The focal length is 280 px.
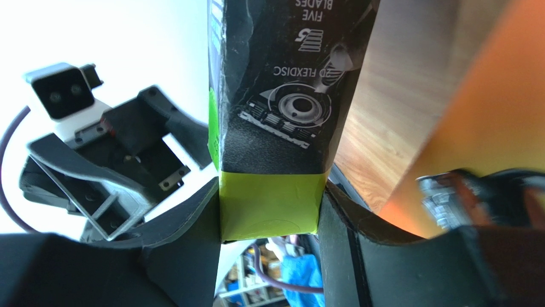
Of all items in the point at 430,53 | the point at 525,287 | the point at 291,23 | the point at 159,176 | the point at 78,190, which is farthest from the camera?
the point at 159,176

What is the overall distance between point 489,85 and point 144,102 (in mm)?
272

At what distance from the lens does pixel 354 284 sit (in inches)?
2.94

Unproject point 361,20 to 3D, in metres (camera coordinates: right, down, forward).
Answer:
(0.029, -0.041, 0.085)

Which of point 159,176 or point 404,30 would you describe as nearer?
point 404,30

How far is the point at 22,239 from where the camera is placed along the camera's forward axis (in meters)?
0.034

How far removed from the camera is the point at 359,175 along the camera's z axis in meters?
0.263

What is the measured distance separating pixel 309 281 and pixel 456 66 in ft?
2.079

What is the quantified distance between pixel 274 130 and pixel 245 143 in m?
0.012

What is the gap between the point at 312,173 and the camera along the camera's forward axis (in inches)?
4.40

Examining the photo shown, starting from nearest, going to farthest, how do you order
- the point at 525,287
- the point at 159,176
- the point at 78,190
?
the point at 525,287 → the point at 78,190 → the point at 159,176

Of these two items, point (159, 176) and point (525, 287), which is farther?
point (159, 176)

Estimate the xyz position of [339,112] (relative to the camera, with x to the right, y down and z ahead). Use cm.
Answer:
(2.6, -1.4, 10.0)

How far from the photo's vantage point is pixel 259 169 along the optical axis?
10.8 cm

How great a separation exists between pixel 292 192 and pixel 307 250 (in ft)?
2.219

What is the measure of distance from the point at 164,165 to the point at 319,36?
22.9cm

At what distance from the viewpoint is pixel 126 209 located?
0.688 feet

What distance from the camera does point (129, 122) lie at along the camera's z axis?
264 mm

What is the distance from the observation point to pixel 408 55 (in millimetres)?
146

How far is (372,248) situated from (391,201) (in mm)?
163

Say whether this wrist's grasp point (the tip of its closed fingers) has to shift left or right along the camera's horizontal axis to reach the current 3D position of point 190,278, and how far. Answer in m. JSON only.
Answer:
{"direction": "left", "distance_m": 0.024}

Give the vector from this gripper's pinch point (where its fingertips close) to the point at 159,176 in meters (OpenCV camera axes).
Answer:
(-0.106, 0.006, 0.118)

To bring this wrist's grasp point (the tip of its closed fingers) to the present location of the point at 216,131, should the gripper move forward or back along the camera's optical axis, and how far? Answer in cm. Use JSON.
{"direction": "back", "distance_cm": 3.7}

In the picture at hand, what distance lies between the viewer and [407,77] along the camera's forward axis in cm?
15.1

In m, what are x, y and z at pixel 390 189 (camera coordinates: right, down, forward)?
(0.091, 0.028, 0.205)

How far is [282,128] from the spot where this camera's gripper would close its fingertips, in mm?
56

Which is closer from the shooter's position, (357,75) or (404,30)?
(357,75)
